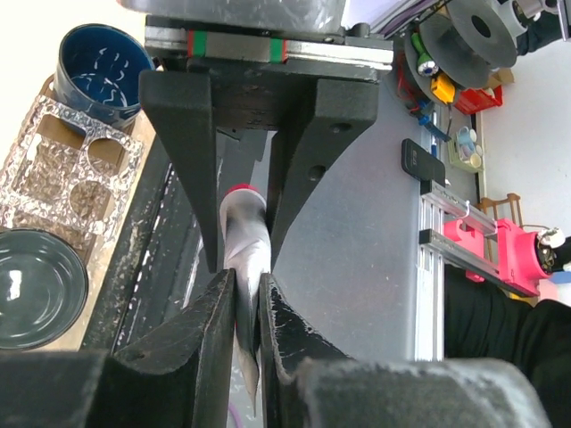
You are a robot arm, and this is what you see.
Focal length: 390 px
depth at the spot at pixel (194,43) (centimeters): 11.4
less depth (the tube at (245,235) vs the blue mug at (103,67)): tube
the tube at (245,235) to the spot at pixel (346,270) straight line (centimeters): 49.4
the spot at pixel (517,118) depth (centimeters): 265.0
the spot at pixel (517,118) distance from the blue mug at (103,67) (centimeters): 289.1
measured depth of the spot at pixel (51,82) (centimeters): 40.2
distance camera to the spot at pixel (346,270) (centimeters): 63.5
